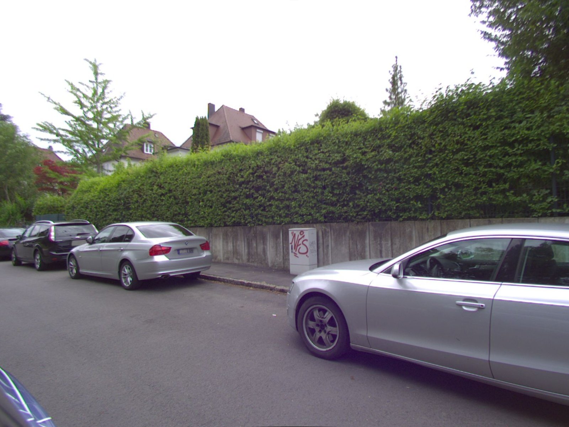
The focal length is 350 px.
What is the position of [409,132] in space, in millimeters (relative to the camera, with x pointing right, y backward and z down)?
(2545, -7132, -1603)

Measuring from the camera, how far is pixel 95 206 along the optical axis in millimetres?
16301

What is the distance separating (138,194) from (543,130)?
13.2m

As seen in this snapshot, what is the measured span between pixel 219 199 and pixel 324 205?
4.08 m

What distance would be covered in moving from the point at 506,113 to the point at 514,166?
892 mm

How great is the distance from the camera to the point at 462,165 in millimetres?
6441

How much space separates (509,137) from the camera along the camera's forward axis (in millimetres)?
5836

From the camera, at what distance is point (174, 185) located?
41.8ft

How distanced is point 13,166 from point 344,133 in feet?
97.6

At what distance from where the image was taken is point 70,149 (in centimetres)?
2909

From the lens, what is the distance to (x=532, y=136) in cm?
555

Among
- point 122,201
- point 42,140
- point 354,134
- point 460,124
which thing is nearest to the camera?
point 460,124

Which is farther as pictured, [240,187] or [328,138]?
[240,187]

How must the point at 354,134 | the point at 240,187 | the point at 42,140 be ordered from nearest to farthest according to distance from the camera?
the point at 354,134
the point at 240,187
the point at 42,140

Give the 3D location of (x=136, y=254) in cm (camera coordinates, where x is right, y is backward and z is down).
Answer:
(-304, -741, 82)

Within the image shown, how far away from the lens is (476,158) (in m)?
6.38

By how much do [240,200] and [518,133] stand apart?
7.05m

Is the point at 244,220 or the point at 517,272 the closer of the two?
the point at 517,272

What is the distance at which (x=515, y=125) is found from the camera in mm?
5830

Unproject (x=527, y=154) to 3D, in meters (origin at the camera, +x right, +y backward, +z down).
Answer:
(3.95, -5.64, -0.94)

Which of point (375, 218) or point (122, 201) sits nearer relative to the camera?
point (375, 218)

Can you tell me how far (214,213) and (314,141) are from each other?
13.1 ft

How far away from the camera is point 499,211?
239 inches
